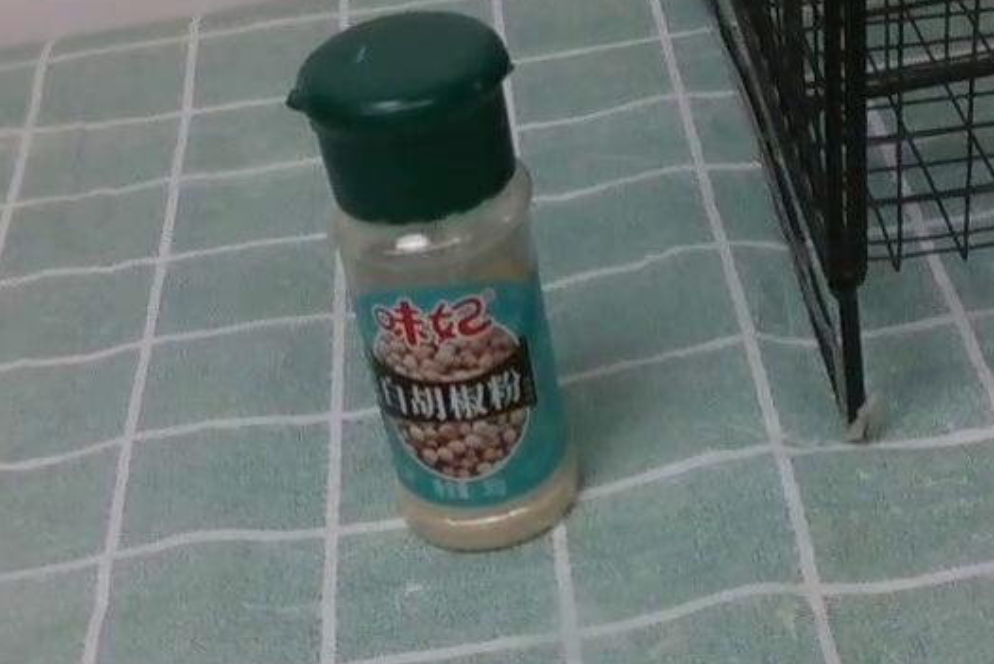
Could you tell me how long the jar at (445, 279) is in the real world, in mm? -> Around 104 mm
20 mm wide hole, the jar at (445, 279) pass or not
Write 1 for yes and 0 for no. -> 0
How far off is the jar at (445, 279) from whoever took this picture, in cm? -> Around 30.3 cm
